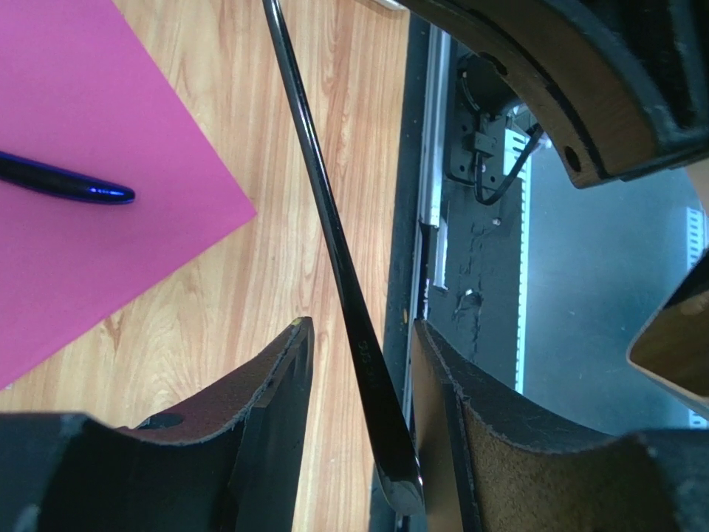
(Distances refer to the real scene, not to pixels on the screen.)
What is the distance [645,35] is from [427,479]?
0.101 meters

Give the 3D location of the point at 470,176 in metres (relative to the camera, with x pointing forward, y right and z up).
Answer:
(0.456, 0.110, 0.086)

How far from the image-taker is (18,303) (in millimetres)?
276

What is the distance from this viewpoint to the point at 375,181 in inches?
16.17

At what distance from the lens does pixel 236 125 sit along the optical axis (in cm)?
35.2

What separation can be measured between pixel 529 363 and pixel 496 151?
8.49 inches

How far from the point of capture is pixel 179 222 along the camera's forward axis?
0.325m

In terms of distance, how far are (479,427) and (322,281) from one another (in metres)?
0.311

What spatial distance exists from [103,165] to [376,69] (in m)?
0.239

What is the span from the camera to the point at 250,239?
350 millimetres

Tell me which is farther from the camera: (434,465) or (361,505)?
(361,505)

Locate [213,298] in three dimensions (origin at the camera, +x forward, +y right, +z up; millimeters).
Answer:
(333, -97, -23)

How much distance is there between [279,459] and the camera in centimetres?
9.1

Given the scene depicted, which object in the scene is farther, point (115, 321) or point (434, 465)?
point (115, 321)

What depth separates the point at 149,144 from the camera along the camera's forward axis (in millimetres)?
319

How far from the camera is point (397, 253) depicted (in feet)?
1.370

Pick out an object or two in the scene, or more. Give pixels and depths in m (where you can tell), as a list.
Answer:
- paper napkin (18, 278): 0.277 m
- desk (206, 67): 0.345 m
- blue-black utensil (7, 168): 0.275 m
- slim dark utensil (329, 222)

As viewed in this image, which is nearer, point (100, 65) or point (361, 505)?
point (100, 65)
